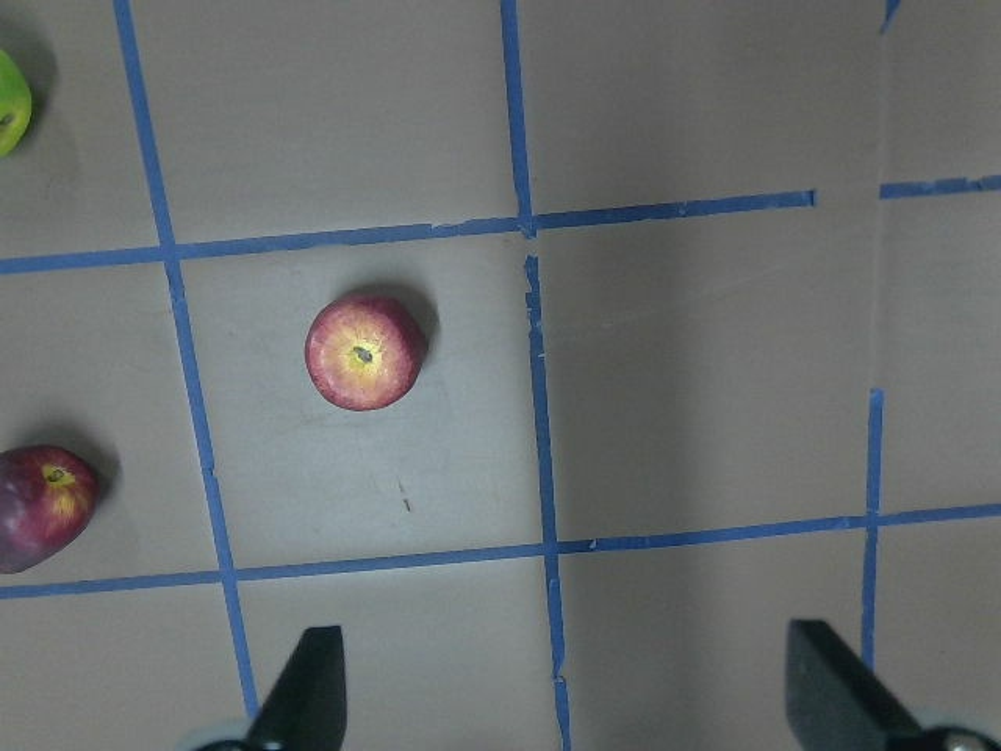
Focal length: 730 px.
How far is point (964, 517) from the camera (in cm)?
55.8
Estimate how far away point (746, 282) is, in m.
0.504
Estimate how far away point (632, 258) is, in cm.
49.9
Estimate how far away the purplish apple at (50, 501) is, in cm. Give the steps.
Real span ~ 7.3 cm
Edge pixels: (50, 446), (50, 556)
Span in pixels = 556 - 446 = 110 px
Distance from the camera = focal length * real span / span in pixels = 730 * 7.3 / 110 = 48.4 cm
